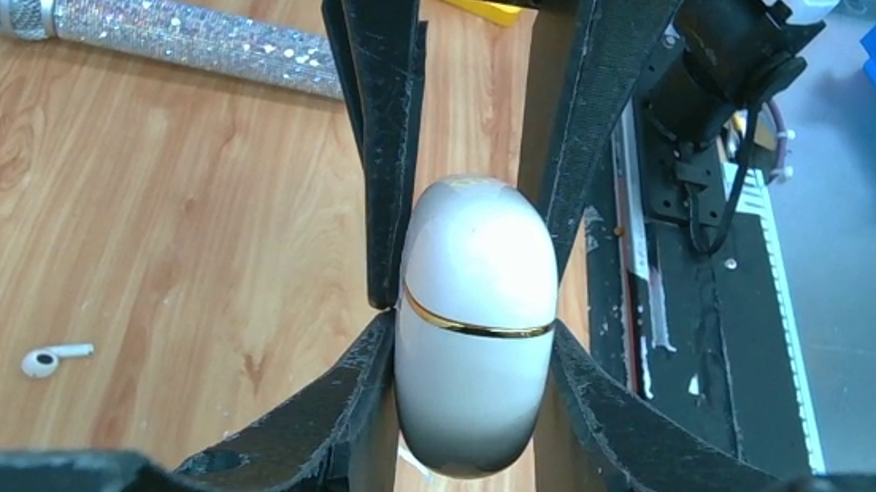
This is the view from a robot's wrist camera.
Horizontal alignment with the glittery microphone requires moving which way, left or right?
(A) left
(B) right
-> (A) left
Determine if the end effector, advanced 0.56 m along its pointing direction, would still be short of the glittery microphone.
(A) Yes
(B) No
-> (B) No
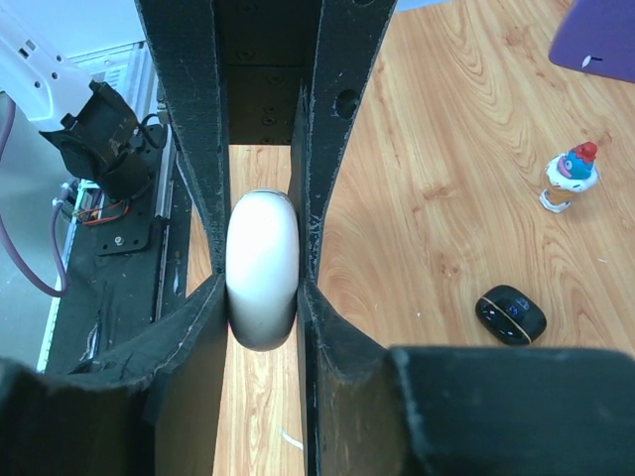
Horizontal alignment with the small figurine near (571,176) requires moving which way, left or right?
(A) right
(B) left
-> (A) right
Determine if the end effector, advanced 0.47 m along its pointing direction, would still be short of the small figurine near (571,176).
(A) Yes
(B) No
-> (B) No
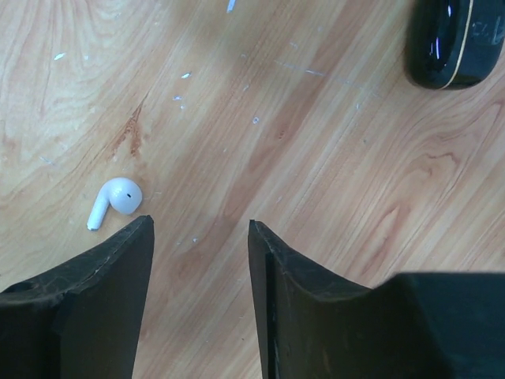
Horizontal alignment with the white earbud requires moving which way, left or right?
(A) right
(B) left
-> (B) left
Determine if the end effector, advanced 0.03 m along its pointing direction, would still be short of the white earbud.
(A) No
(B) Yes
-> (A) No
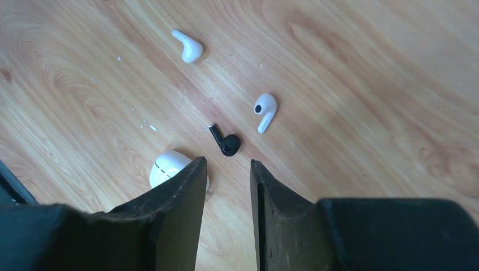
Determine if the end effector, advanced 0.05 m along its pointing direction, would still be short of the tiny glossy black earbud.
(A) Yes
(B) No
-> (B) No
